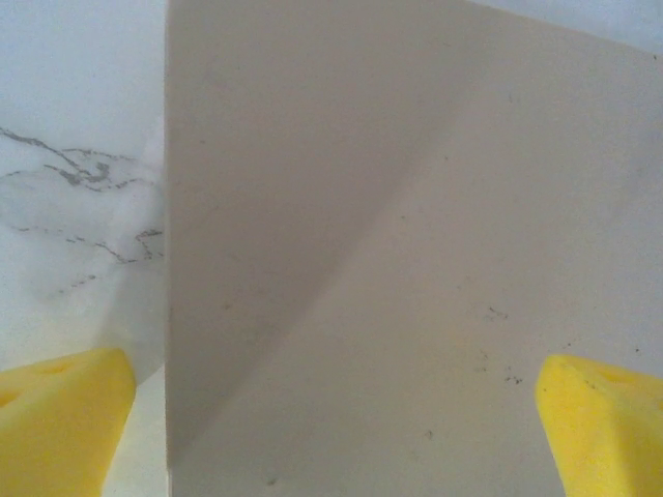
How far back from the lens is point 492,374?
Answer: The camera is 0.110m from point 492,374.
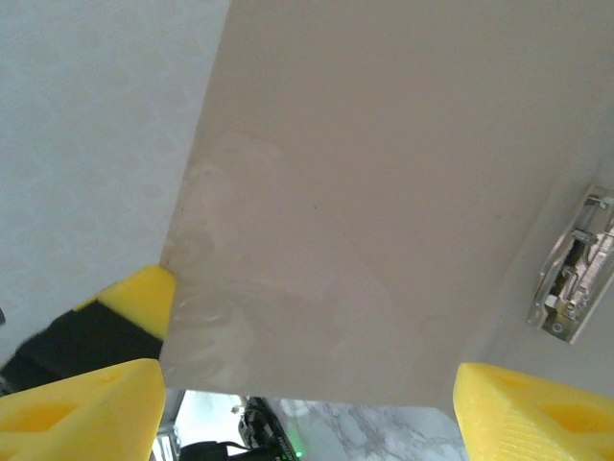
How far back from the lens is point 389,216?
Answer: The camera is 0.218m from point 389,216.
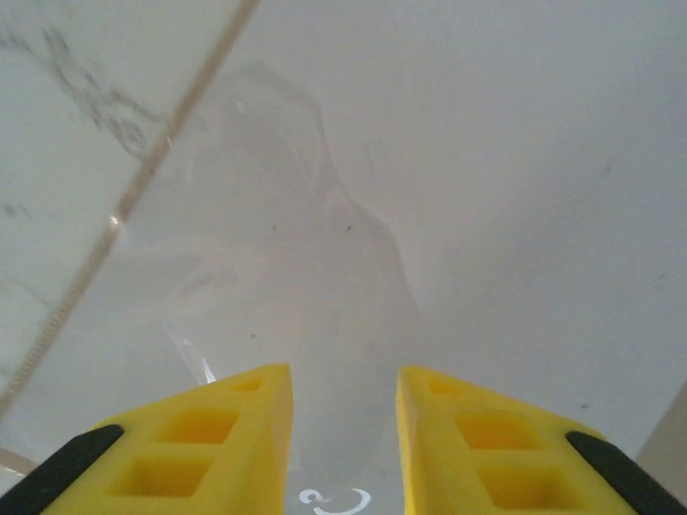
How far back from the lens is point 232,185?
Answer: The camera is 0.151m from point 232,185.
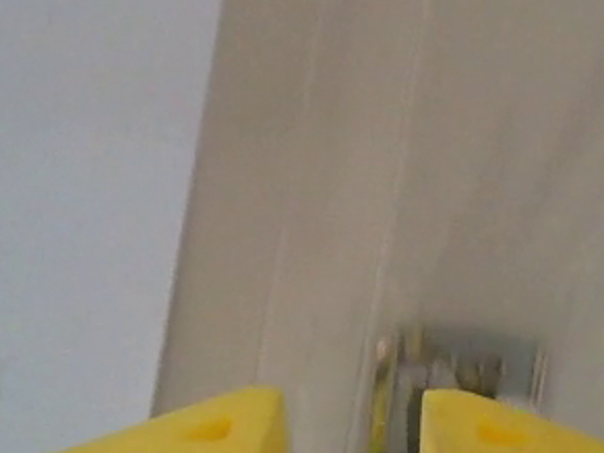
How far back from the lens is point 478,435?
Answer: The camera is 0.078m from point 478,435.
